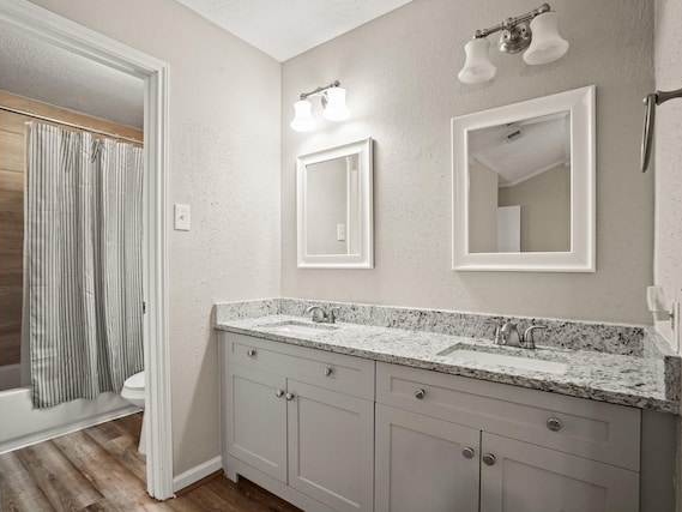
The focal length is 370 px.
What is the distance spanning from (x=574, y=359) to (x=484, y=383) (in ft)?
1.27

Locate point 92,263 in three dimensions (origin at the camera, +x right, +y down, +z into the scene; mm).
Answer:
(-1720, 50, 2568)

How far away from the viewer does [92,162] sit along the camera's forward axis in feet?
8.62

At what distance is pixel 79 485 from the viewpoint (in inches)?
73.1

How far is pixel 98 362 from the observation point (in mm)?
2615

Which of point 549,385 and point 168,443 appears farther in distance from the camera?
point 168,443

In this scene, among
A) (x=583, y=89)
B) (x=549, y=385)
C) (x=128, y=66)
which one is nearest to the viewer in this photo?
(x=549, y=385)

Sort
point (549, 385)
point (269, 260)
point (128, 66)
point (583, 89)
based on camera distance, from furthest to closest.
point (269, 260) > point (128, 66) > point (583, 89) > point (549, 385)

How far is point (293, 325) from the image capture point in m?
2.08

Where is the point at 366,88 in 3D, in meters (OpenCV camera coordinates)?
(0.14, -0.91, 2.03)

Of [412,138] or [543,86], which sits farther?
[412,138]

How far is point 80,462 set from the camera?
6.79 ft

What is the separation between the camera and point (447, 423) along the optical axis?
123 centimetres

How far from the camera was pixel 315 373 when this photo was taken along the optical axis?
61.9 inches

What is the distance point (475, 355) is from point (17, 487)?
2.29 m

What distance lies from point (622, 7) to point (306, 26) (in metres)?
1.43

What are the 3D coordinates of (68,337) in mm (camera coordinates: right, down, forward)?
(-1806, 541, 2458)

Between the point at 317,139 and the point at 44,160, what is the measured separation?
1771mm

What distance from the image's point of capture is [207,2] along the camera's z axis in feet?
6.07

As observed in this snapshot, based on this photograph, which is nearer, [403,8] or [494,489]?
[494,489]

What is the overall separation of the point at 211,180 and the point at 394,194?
978mm

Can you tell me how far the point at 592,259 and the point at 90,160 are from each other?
303 cm

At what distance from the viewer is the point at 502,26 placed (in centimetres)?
149
